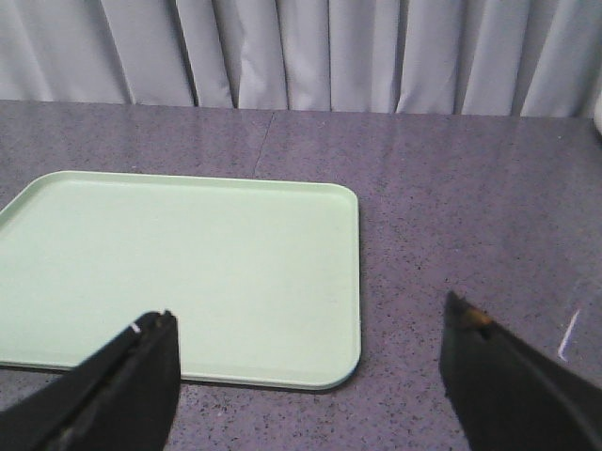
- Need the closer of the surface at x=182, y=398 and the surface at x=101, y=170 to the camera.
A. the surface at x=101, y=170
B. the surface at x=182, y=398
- B
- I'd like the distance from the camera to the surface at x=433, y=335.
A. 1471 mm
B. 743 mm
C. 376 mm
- C
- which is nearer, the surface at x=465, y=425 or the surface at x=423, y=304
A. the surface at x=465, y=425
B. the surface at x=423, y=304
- A
